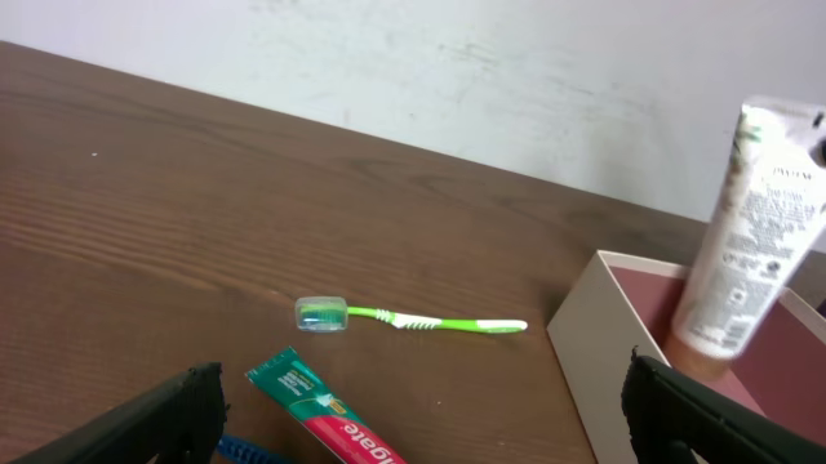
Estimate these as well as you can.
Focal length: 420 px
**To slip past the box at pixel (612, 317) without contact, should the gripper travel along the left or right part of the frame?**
left

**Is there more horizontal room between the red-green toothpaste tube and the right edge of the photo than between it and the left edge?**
yes

